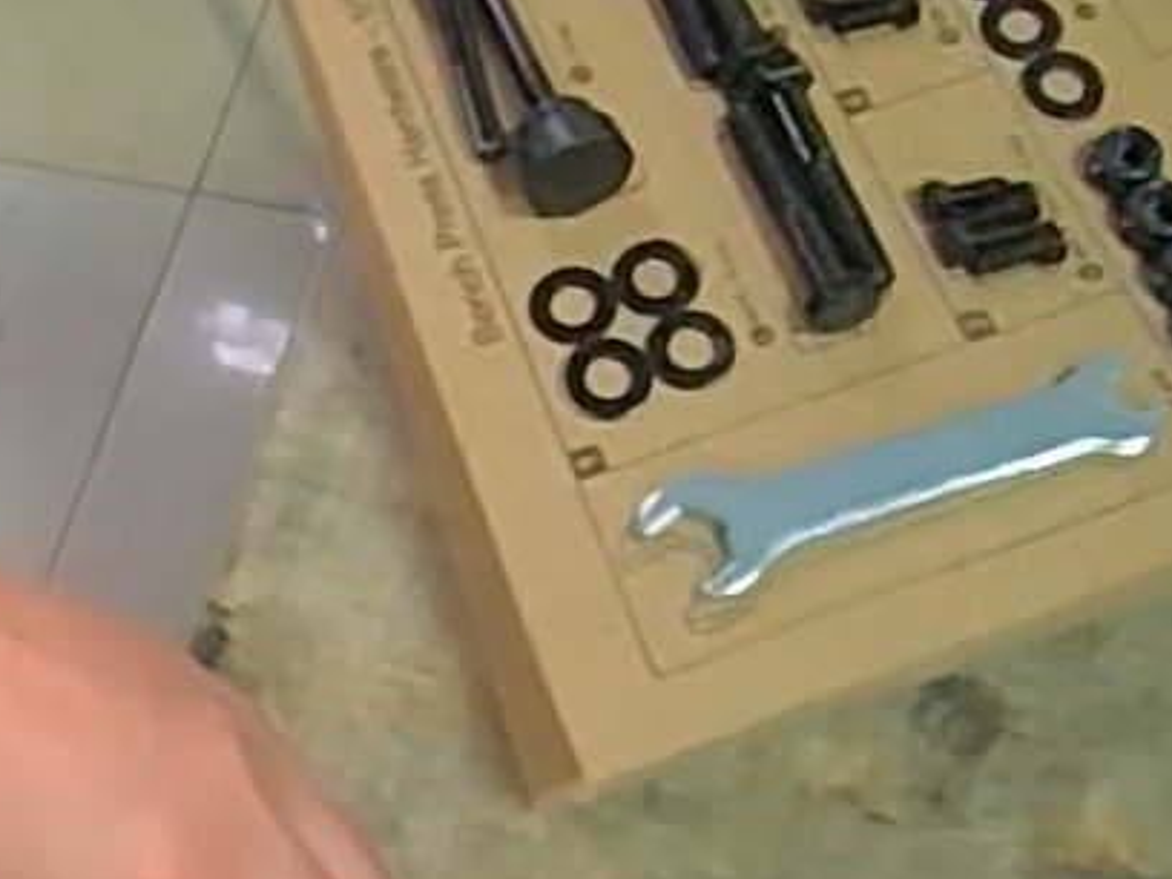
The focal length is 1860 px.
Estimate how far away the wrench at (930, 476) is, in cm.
40.8
